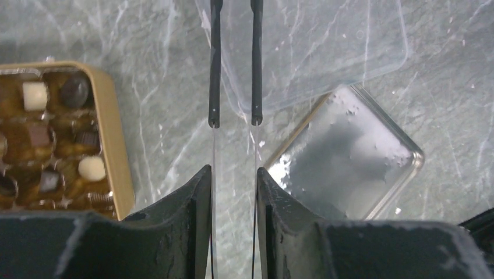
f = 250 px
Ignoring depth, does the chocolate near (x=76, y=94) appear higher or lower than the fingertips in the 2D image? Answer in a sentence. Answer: The chocolate near (x=76, y=94) is higher in the 2D image.
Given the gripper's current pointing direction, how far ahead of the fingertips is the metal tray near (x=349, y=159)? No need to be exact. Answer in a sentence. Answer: The remaining forward travel before the fingers are even with the metal tray near (x=349, y=159) is 13 centimetres.
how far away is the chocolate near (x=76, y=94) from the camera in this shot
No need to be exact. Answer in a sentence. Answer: The camera is separated from the chocolate near (x=76, y=94) by 25 centimetres.
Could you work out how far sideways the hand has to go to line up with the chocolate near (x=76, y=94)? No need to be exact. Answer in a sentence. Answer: Laterally, the chocolate near (x=76, y=94) lies away from the gripper tips by 17 centimetres left.
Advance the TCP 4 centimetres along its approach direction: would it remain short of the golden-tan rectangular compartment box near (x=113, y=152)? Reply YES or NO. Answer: YES
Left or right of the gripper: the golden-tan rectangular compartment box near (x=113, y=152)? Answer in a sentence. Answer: To reach the golden-tan rectangular compartment box near (x=113, y=152), the hand has to go left.
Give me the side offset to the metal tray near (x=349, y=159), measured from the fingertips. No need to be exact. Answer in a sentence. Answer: The lateral move that lines the hand up with the metal tray near (x=349, y=159) is 15 centimetres right.
